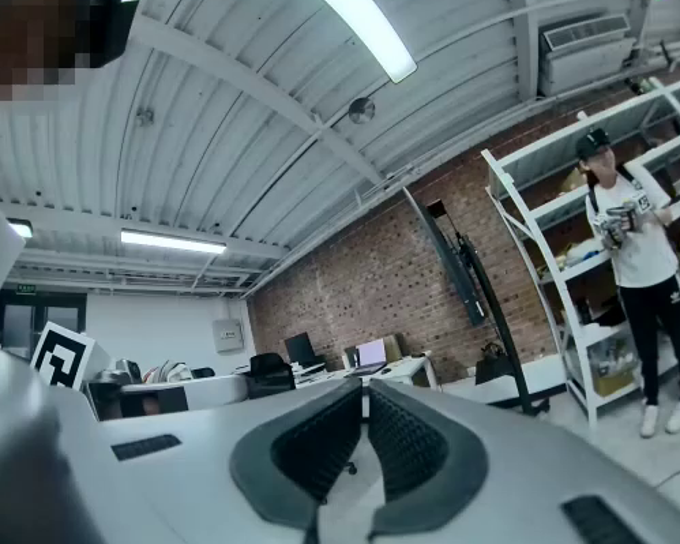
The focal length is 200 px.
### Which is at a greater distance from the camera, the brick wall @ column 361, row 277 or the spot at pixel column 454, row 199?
The brick wall @ column 361, row 277.

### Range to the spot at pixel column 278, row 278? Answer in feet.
11.9 ft.

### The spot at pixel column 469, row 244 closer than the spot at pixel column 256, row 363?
Yes.

